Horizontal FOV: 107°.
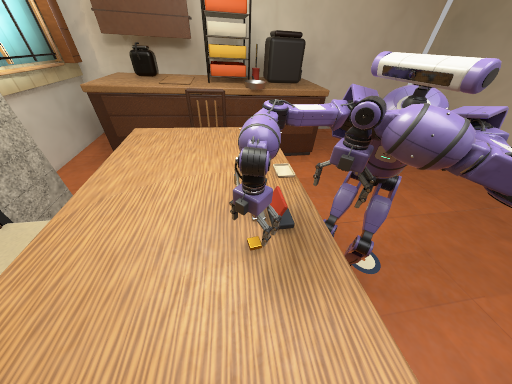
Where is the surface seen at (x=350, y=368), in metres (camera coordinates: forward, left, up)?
(0.441, -0.220, -0.411)

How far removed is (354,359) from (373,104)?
1.956 ft

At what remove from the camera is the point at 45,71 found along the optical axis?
2.20 meters

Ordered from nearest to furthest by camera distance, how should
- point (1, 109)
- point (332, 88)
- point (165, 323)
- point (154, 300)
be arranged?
point (165, 323)
point (154, 300)
point (1, 109)
point (332, 88)

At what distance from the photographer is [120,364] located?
1.403 ft

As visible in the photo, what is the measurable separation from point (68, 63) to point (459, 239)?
4989 mm

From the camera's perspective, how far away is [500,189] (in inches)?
14.68

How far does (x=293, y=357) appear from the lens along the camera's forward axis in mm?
452

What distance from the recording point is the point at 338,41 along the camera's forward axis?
10.124ft

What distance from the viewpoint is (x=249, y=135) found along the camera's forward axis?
500 millimetres

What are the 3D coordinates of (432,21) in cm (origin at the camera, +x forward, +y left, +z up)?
(312.6, -290.7, 280.9)

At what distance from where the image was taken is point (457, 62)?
509mm

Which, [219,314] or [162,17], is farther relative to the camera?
[162,17]

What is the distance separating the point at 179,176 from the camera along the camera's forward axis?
101.9 centimetres

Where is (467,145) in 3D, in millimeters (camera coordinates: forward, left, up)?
(359, -400, 88)

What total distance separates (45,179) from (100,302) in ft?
5.70

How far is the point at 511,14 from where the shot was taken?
7.931 feet

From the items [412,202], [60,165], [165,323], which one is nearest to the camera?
[165,323]

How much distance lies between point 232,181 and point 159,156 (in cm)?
53.1

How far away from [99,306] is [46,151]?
2.73 m

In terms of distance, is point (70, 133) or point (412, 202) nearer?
point (412, 202)

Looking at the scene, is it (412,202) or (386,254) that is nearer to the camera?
(386,254)

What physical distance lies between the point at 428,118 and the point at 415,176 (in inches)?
115.90
